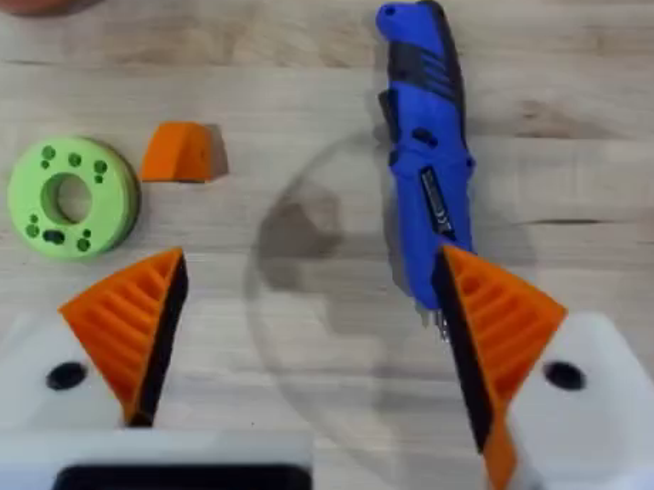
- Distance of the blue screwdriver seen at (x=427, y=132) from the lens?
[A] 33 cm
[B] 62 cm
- [A] 33 cm
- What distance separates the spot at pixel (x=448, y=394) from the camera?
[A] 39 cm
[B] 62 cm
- [A] 39 cm
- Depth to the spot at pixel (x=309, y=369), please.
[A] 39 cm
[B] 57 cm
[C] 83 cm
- [A] 39 cm
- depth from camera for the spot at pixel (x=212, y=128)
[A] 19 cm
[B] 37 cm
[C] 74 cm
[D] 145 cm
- [B] 37 cm
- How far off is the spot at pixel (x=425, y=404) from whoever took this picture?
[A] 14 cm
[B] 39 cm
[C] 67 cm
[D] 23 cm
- [B] 39 cm
